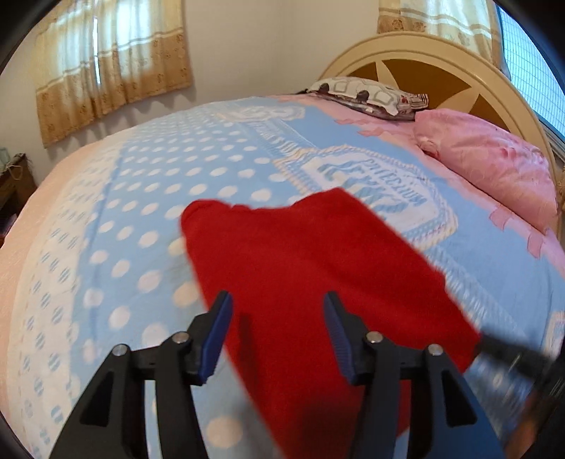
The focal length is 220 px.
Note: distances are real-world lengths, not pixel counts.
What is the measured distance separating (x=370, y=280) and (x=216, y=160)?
0.382 meters

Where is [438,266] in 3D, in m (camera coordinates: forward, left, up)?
(0.226, -0.215, -0.034)

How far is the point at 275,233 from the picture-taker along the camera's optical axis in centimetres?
21.4

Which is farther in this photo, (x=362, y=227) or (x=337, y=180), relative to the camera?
(x=337, y=180)

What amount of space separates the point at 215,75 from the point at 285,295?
6.775ft

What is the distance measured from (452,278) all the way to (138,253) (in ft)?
1.365

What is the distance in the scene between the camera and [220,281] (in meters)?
0.176

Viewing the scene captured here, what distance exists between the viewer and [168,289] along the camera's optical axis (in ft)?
0.696

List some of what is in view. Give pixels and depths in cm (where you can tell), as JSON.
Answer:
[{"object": "cream headboard", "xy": [441, 60]}, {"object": "blue polka-dot bedspread", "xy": [148, 197], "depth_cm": 33.9}, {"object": "pink pillow", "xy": [491, 166]}, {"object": "patterned pillow", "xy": [367, 95], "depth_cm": 75.9}, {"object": "small red knitted garment", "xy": [310, 268], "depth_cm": 18.1}]

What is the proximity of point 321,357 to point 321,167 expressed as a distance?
354 mm

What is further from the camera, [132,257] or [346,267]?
[132,257]

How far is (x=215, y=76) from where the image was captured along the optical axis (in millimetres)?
1462

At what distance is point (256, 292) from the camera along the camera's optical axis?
0.540ft

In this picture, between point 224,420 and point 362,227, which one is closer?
point 224,420

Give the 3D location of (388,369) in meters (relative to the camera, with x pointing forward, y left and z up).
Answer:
(0.056, -0.038, -0.043)

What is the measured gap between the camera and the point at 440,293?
0.147 meters

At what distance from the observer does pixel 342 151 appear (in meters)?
0.455

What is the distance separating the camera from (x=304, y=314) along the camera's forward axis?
0.148 meters
